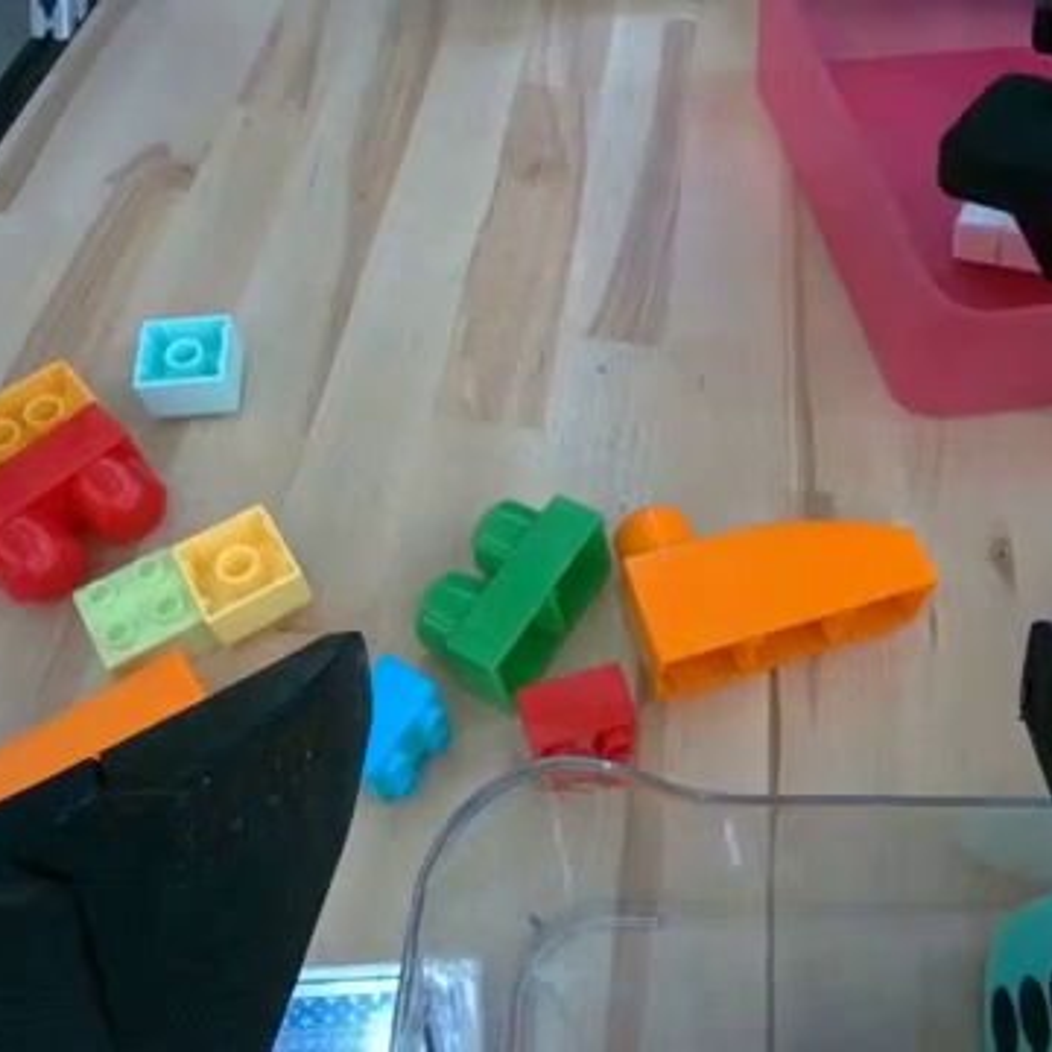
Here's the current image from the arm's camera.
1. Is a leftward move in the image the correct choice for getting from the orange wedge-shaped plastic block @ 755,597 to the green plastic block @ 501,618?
Yes
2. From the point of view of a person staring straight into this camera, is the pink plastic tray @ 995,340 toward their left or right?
Left
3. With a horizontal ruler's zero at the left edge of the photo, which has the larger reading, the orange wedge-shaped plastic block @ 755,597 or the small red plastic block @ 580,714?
The orange wedge-shaped plastic block
